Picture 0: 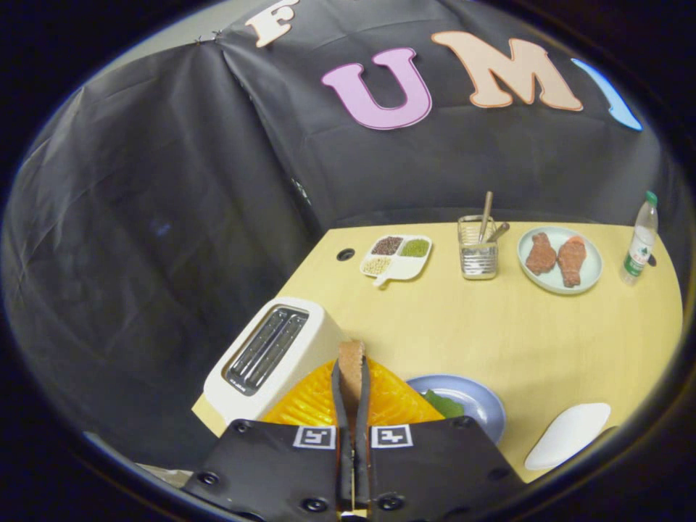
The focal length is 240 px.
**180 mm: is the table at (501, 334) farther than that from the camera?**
yes

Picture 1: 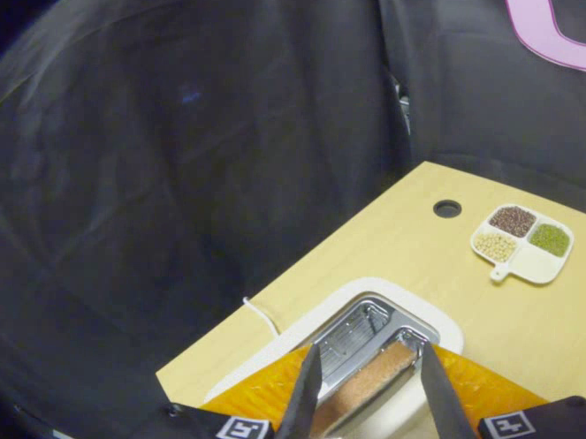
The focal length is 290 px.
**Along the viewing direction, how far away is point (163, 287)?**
584 mm

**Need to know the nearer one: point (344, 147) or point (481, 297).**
point (481, 297)

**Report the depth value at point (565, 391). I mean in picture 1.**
158 mm

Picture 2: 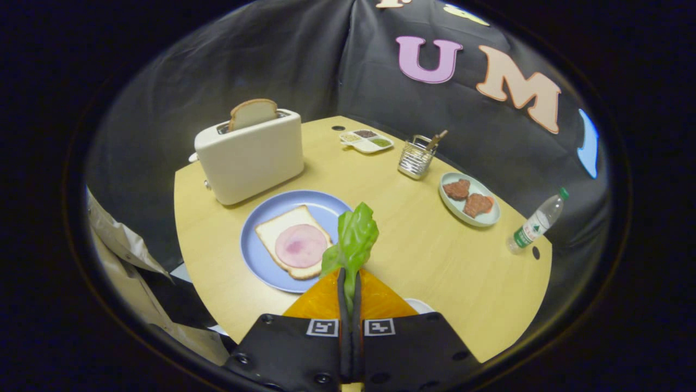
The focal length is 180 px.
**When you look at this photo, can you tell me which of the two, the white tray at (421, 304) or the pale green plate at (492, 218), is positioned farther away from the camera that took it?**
the pale green plate

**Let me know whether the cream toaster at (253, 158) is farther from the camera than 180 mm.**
yes

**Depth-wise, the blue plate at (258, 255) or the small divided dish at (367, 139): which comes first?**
the blue plate

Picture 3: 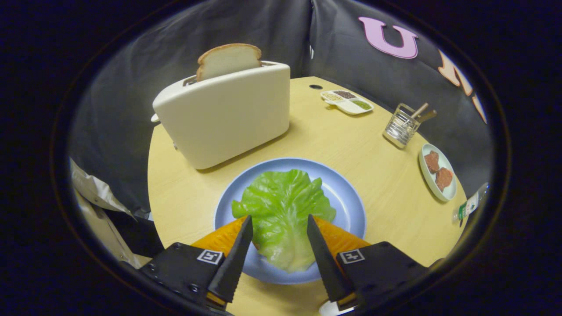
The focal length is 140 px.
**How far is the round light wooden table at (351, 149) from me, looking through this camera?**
285 mm

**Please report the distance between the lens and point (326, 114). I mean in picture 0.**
610 mm

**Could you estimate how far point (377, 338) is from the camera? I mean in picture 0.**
410 mm

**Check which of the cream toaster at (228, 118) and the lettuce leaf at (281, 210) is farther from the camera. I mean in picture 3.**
the cream toaster

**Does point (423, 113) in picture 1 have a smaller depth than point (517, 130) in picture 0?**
no

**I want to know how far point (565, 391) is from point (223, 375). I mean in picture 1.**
475 mm

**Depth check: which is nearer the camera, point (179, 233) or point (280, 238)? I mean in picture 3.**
point (280, 238)

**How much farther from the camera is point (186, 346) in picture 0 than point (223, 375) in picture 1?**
181 mm

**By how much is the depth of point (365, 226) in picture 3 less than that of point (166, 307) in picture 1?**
454 mm

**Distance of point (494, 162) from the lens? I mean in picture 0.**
508 mm

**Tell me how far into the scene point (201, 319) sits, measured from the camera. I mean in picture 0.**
616 mm

